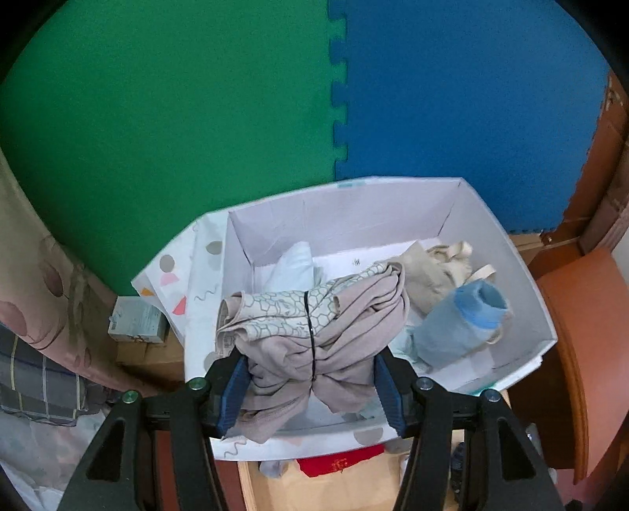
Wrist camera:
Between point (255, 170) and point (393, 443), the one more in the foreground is point (393, 443).
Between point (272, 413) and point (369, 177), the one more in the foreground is point (272, 413).
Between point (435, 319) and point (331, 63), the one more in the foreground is point (435, 319).
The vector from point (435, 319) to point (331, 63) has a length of 359 millimetres.
